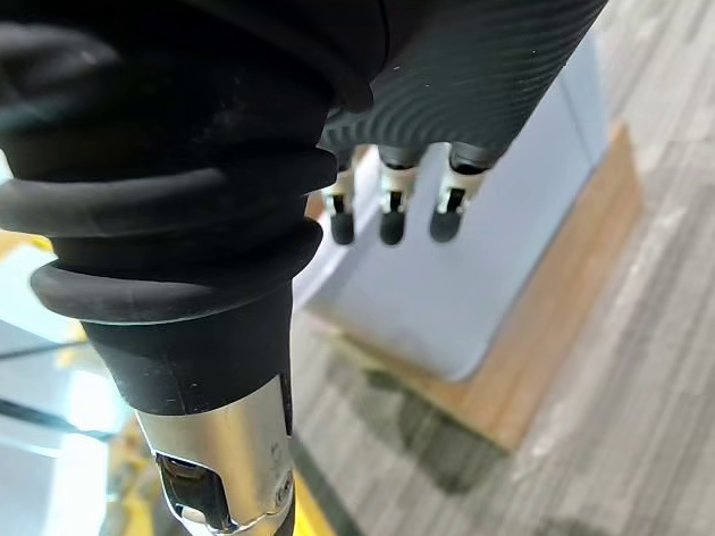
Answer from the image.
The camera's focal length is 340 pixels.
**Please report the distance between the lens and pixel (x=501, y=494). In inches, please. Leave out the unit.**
18.8

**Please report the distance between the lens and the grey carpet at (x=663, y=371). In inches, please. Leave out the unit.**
17.5

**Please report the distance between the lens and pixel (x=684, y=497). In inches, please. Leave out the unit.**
14.6

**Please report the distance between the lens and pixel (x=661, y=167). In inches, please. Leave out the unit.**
23.2

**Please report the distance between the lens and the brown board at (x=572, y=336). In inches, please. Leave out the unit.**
20.3

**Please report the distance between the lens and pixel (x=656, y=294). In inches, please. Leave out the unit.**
19.5

